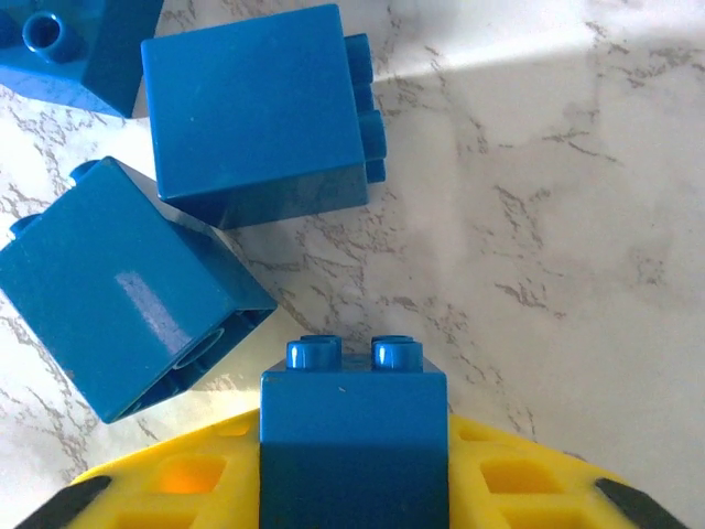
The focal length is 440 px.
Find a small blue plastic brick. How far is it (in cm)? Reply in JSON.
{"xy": [136, 298], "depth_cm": 7.7}
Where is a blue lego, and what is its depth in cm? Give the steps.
Position in the image: (268, 129)
Endpoints: (153, 139), (373, 100)
Span in the image = √((373 − 153)² + (139 − 100)²) = 223 px
Real span ≈ 4.3 cm
Distance from the camera = focal length × real span ÷ span in the image = 440 × 4.3 ÷ 223 = 8.5 cm
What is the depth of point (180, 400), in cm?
10.6
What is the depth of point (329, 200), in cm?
9.7
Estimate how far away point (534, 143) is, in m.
0.107
